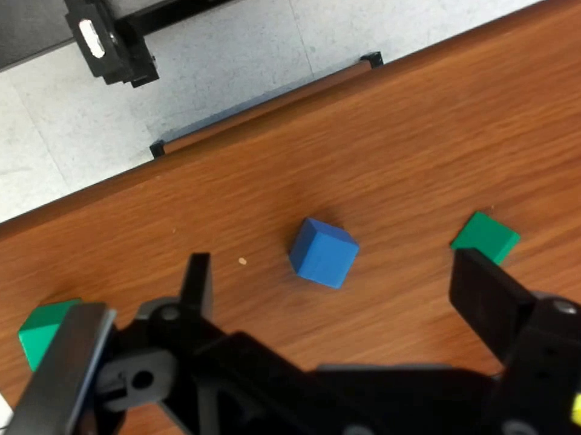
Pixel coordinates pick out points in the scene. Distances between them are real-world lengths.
A straight line from the spot at pixel [364, 173] to the spot at pixel [80, 153] would be 88.9 cm long.
The distance separating the spot at pixel [146, 90] and the spot at pixel [556, 58] is roughly 85.5 cm.
The camera sees the spot at pixel [364, 173] at a depth of 28.2 cm.
In the real scene, the spot at pixel [206, 391] and the spot at pixel [227, 155] are separated by 18.8 cm, point to point.
The image puts the spot at pixel [556, 58] at a depth of 27.4 cm.
